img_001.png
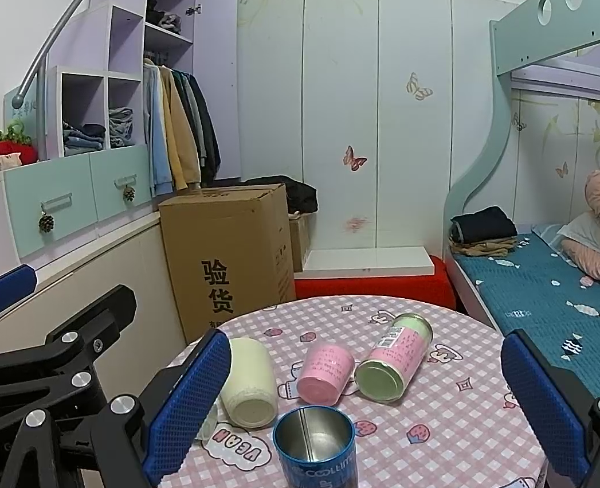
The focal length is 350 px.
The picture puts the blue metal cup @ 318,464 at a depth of twenty-three centimetres.
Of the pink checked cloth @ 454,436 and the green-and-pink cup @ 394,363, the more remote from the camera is the green-and-pink cup.
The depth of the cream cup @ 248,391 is thirty-eight centimetres.
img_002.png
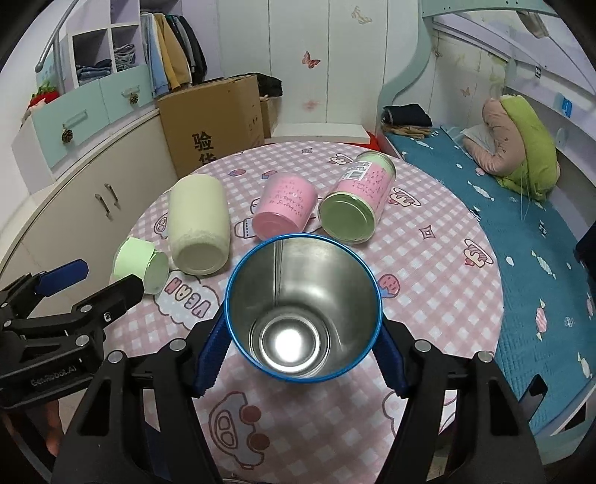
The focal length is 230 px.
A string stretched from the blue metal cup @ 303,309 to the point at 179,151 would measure one hundred nineteen centimetres.
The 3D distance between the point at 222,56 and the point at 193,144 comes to eighty-five centimetres.
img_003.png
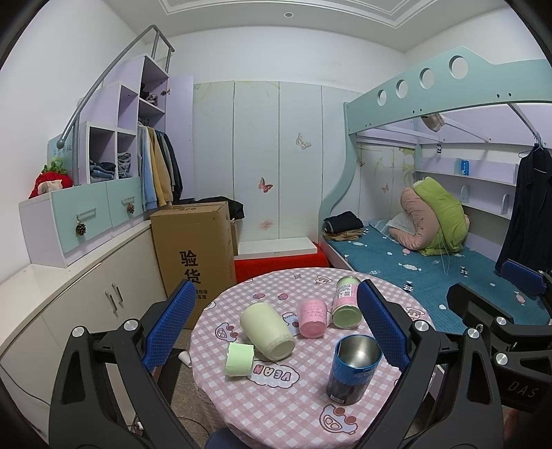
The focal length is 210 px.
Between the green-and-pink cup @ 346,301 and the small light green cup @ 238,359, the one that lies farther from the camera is the green-and-pink cup.
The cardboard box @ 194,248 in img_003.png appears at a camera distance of one hundred fifteen centimetres.
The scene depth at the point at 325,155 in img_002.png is forty-four centimetres.
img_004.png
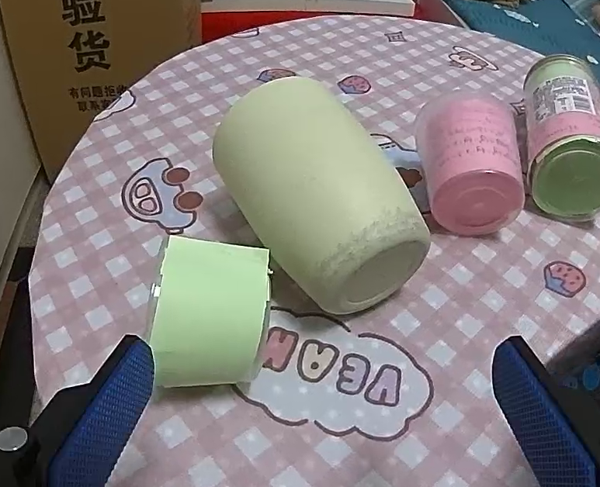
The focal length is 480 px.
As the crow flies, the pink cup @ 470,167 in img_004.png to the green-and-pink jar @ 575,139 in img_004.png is eight centimetres.
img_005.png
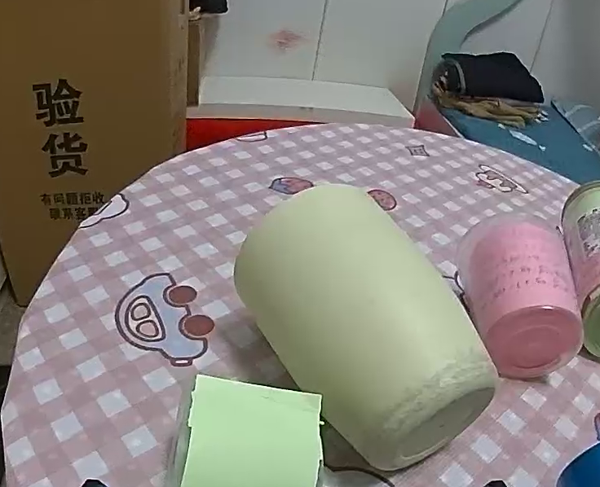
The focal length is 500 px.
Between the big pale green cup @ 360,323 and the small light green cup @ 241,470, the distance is seven centimetres.
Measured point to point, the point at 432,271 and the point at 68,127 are ninety-five centimetres apart.
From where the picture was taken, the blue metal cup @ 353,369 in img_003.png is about twenty centimetres away.
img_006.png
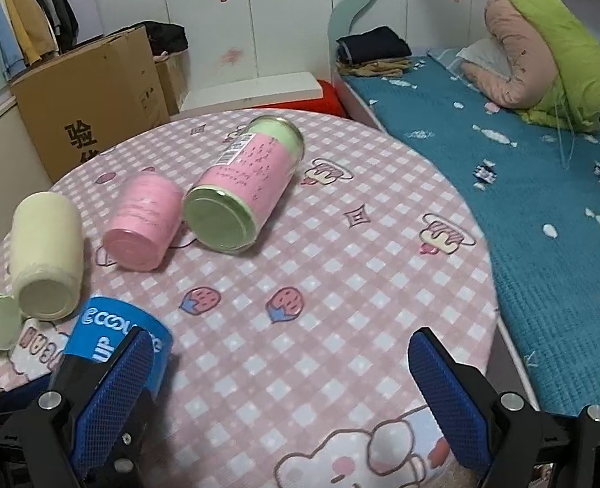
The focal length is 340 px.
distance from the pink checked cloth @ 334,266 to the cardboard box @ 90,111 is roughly one hundred three centimetres
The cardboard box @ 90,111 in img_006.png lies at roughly eighty-nine centimetres from the camera.
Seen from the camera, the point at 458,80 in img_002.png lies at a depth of one hundred nine centimetres.
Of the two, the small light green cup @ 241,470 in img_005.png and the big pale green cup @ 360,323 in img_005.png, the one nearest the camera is the small light green cup.
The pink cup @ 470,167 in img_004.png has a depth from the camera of twenty-four centimetres.
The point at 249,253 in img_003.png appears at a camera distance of one hundred sixty-three centimetres.
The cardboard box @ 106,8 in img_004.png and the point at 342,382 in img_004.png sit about ninety-eight centimetres from each other.
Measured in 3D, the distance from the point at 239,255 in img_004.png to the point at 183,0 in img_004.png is ninety-four centimetres.
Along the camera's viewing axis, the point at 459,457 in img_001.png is thirty-one centimetres out.
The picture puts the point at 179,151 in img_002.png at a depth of one hundred two centimetres.
